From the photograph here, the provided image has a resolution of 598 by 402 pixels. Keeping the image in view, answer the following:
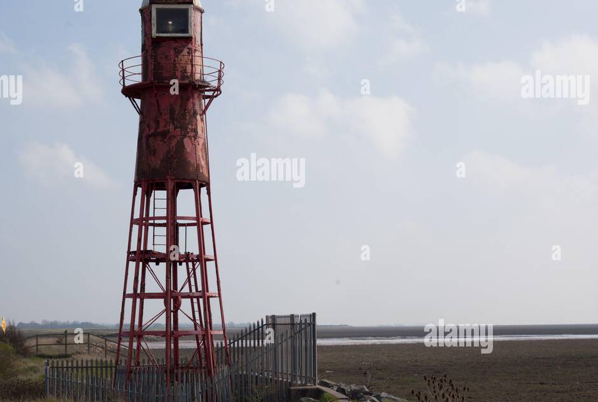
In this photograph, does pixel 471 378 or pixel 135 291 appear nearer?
pixel 135 291

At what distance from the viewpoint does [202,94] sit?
89.7 ft

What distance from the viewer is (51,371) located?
24.1 metres

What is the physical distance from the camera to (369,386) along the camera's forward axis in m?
24.4

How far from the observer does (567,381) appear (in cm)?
3722

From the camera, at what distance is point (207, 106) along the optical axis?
27409mm

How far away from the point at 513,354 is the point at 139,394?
129 feet

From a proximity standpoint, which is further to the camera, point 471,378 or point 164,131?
point 471,378

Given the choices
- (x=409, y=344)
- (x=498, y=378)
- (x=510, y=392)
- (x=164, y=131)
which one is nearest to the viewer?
(x=164, y=131)

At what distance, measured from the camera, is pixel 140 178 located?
2663 cm

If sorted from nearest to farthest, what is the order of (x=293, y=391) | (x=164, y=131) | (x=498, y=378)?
(x=293, y=391) < (x=164, y=131) < (x=498, y=378)

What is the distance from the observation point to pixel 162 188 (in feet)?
88.6

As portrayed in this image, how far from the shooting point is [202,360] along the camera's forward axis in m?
28.3

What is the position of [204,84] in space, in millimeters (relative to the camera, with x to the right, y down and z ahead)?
(-3095, -3815, 26969)

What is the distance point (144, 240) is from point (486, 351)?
3870 cm

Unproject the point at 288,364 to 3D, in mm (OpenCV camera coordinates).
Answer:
(-311, 4623, 23444)

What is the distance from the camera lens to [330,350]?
68955mm

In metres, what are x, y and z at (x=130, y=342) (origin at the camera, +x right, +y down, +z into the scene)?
(-5.32, 4.48, 25.94)

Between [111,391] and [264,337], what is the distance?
4674 mm

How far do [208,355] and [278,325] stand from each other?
3.75m

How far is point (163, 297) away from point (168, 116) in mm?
5797

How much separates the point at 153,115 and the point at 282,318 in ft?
26.4

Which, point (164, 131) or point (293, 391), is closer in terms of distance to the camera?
point (293, 391)
